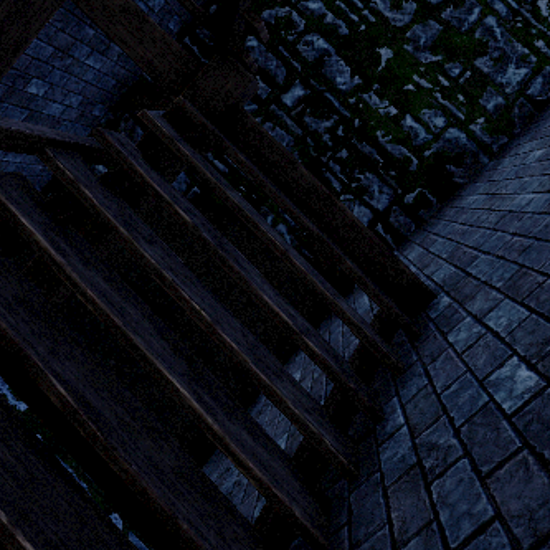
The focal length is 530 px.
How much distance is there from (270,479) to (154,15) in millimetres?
5515

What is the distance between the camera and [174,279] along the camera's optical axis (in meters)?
2.52

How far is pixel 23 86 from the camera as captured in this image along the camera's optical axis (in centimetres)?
503

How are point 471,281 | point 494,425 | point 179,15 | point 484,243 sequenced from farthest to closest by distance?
point 179,15
point 484,243
point 471,281
point 494,425

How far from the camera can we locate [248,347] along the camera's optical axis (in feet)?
8.64

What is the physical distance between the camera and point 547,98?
6.33 metres

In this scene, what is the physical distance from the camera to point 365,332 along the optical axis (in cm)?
309

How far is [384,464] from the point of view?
7.96 ft

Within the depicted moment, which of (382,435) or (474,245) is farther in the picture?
(474,245)

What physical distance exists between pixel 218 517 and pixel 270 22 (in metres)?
6.09

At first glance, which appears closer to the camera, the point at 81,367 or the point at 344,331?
the point at 81,367

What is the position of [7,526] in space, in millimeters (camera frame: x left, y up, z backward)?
(808, -744, -1600)

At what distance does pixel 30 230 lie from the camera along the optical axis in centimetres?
219

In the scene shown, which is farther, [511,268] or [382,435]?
[511,268]

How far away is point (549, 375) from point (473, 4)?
227 inches

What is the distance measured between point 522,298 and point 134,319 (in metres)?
1.83

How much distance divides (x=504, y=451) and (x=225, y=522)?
41.0 inches

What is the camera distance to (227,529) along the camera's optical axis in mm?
2095

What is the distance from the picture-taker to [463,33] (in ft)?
20.7

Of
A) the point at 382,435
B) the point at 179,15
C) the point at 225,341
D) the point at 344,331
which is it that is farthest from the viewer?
the point at 179,15

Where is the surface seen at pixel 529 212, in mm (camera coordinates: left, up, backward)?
(-1669, 438, -3640)

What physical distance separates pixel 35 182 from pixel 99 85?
1.71m

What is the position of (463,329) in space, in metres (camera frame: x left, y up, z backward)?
(-0.98, -0.27, -2.93)
